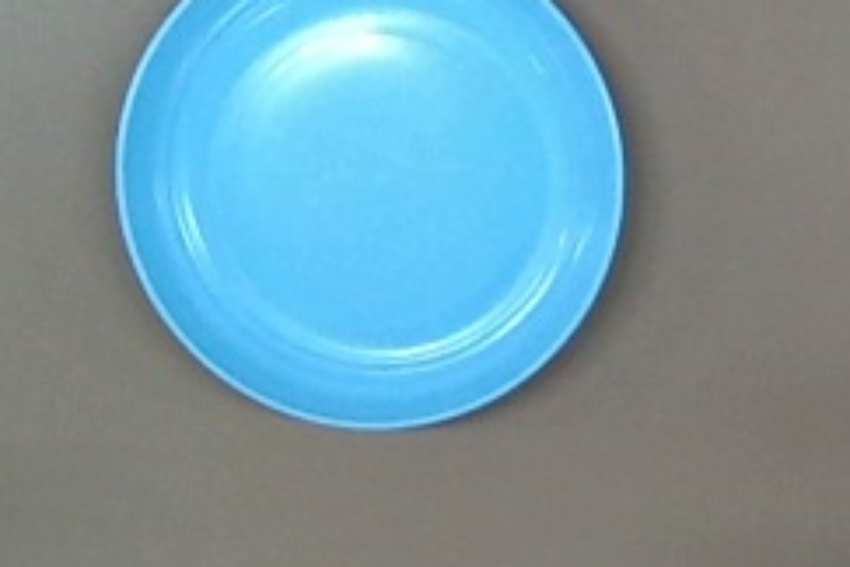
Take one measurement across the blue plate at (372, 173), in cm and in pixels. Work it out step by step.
Real size: about 20.1 cm
Edges: (113, 176), (627, 176)
Size in pixels = 627 - 113 = 514 px
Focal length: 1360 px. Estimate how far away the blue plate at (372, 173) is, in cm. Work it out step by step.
Depth = focal length * real size / size in pixels = 1360 * 20.1 / 514 = 53.2 cm
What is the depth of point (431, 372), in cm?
55.1
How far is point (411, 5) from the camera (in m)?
0.534
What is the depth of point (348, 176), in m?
0.544
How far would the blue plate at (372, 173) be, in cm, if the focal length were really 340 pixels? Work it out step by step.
Depth = focal length * real size / size in pixels = 340 * 20.1 / 514 = 13.3 cm
